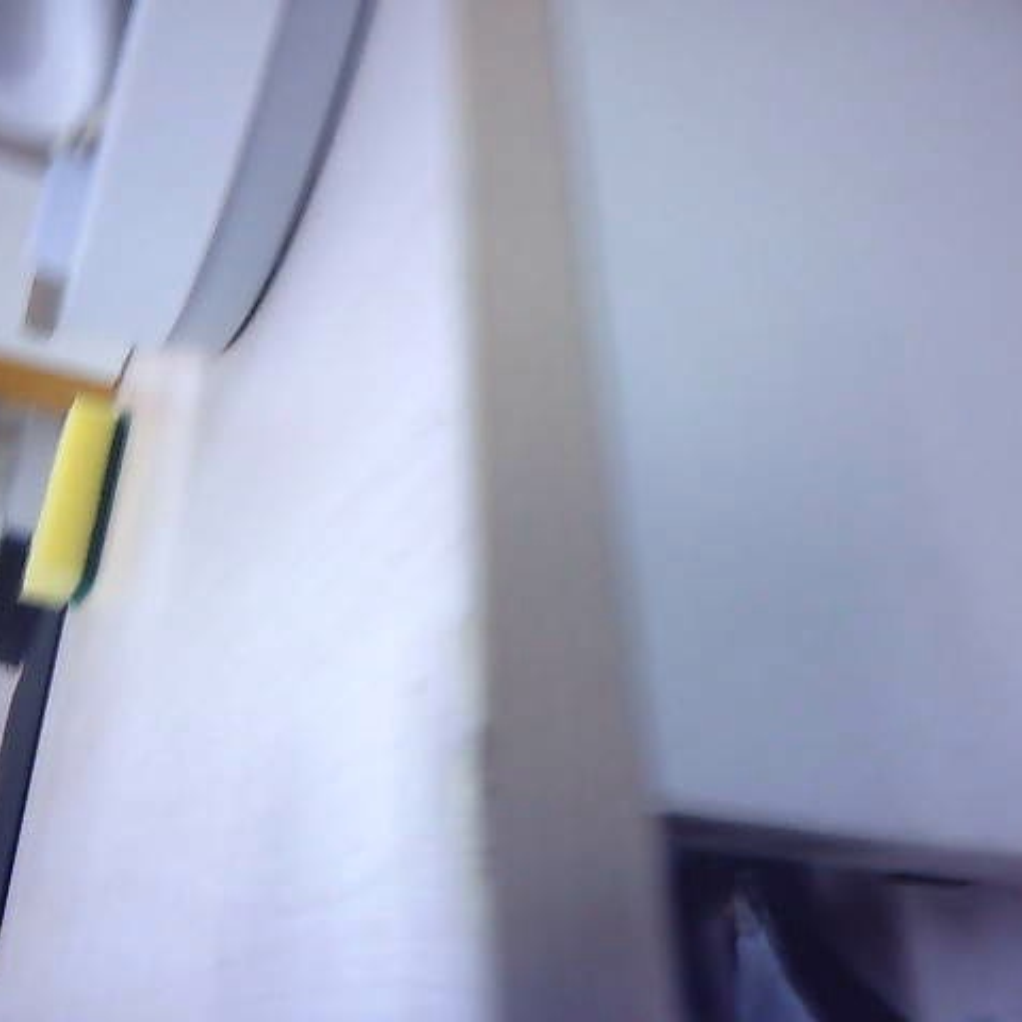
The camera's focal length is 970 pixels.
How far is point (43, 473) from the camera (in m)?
0.701
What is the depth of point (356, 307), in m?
0.190
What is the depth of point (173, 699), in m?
0.263
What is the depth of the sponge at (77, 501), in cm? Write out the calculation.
Physical size ≈ 12.0 cm
Edge pixels: (51, 608), (102, 402)
Apparent size = √((102 - 51)² + (608 - 402)²) = 212 px
Distance = focal length · physical size / apparent size = 970 · 12.0 / 212 = 54.9 cm
